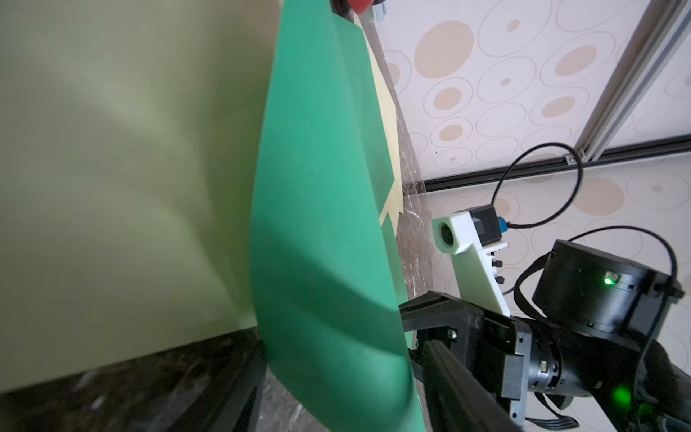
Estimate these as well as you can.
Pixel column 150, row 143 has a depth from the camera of 7.3 centimeters.
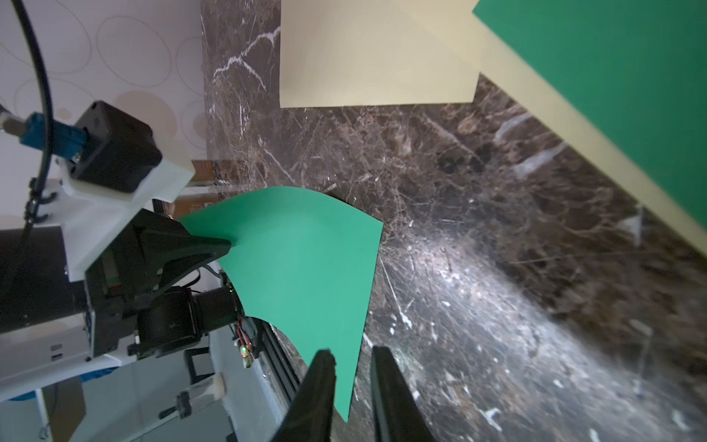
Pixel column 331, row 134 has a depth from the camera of 19.4 centimeters.
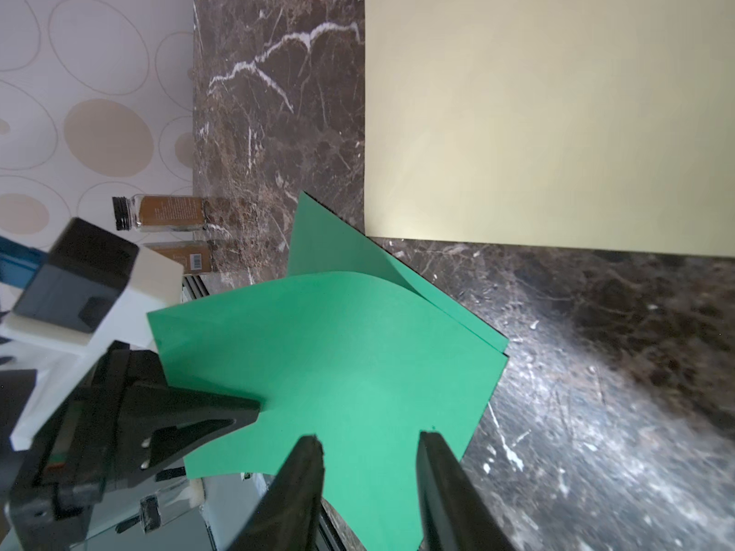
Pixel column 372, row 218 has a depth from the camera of 19.1 centimeters.
